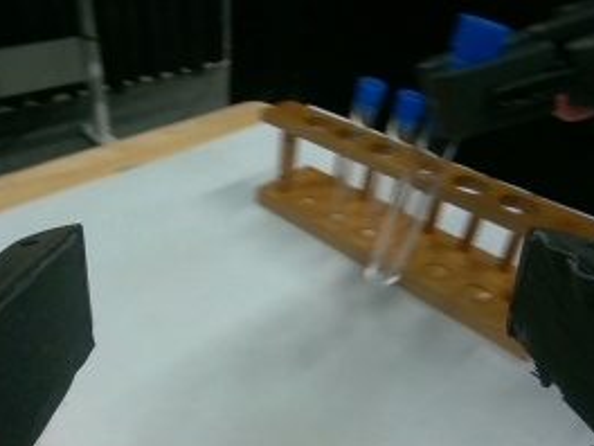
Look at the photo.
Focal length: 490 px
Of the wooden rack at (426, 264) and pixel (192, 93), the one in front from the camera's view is the wooden rack at (426, 264).
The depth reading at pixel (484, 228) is 424 millimetres.
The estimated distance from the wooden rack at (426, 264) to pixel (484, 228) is 98 millimetres.
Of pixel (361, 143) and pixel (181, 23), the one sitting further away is pixel (181, 23).
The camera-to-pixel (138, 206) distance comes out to 407 millimetres.
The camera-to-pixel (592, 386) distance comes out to 75 millimetres.
